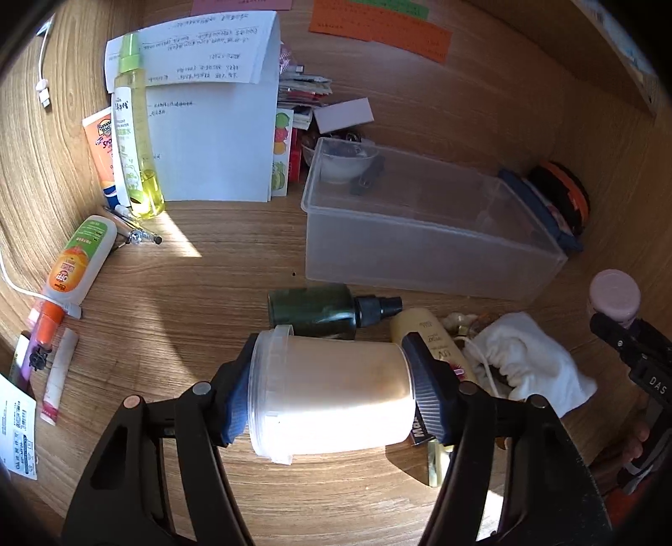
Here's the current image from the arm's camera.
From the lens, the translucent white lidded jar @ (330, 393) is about 83 millimeters away.
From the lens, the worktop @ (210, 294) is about 191 millimeters away.
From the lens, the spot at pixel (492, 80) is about 287 millimeters away.
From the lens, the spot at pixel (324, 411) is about 80 millimeters away.
